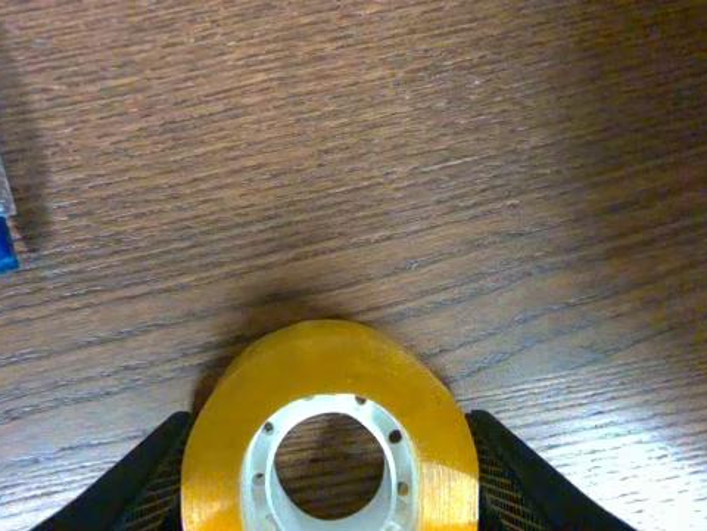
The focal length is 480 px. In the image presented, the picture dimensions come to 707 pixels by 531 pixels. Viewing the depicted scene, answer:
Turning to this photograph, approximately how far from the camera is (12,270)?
9.0cm

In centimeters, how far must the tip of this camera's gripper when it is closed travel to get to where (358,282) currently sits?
3.1

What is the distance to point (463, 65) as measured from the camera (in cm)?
10.0

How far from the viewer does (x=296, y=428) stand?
0.10m

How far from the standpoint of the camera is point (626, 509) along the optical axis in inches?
4.27

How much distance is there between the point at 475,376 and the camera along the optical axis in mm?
104

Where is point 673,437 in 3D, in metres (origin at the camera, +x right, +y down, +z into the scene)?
(0.072, 0.038, 0.108)

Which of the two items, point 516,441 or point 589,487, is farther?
point 589,487

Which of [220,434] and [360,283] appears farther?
[360,283]

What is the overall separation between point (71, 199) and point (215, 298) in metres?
0.04

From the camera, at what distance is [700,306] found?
10.7 cm

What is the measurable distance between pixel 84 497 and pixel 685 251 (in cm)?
12.2

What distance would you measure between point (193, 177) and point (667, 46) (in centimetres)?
10.4

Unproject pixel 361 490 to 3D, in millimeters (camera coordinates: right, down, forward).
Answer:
(2, 49, 103)

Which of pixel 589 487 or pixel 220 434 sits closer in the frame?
pixel 220 434

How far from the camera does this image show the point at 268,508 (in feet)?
0.27

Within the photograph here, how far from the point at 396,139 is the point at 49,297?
79mm

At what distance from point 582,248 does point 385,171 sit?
46mm

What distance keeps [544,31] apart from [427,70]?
0.03 metres

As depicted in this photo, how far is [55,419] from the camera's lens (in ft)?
0.32

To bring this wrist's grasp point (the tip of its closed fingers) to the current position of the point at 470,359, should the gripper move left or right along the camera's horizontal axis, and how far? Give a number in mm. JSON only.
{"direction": "right", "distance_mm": 29}

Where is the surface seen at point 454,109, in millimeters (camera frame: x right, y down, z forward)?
(21, -32, 100)

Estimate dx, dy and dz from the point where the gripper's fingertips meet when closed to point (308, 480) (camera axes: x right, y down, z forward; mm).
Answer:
(-5, 12, 7)

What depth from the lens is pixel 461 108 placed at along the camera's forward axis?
0.10 m
